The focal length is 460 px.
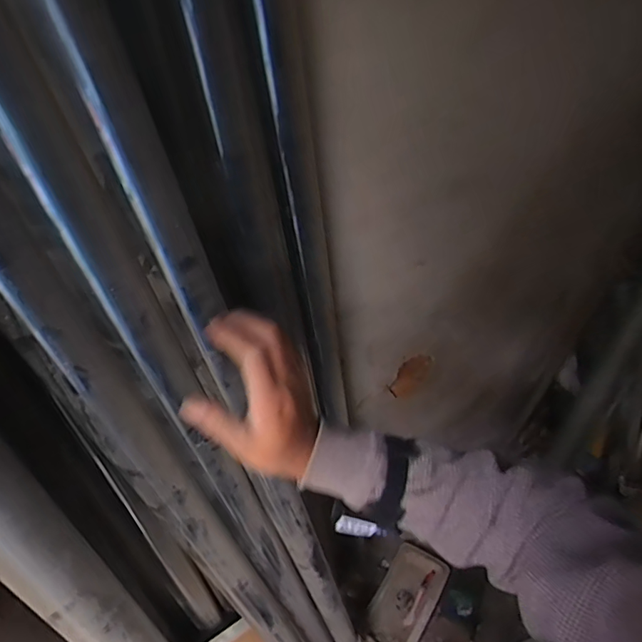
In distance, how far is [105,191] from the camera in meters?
0.353

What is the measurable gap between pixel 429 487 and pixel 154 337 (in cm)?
28.4

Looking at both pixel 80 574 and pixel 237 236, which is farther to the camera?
pixel 237 236

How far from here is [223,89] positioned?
435 mm

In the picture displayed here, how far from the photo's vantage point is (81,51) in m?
0.301

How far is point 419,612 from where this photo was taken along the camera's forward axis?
4.706 ft

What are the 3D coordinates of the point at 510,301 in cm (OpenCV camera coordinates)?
(61.8, -6.4, 151.3)

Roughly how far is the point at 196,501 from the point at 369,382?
0.533 meters

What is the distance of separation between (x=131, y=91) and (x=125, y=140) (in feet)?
0.112

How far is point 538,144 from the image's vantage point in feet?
3.096

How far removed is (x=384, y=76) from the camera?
92.4cm

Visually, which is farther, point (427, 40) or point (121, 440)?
point (427, 40)

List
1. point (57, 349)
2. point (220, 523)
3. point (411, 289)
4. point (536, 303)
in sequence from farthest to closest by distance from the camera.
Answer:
point (536, 303), point (411, 289), point (220, 523), point (57, 349)

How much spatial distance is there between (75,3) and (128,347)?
10.19 inches

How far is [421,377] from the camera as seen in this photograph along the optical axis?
1.146m

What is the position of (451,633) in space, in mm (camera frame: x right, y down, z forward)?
(396, 949, 1411)

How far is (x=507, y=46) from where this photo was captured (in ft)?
2.122

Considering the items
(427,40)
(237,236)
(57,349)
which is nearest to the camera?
(57,349)

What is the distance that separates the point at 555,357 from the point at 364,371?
109.7 centimetres

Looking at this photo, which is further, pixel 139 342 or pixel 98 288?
pixel 139 342

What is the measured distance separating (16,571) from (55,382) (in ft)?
0.471

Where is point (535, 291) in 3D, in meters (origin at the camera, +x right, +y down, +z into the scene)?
(0.688, -0.095, 1.488)

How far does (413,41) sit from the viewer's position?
821 mm
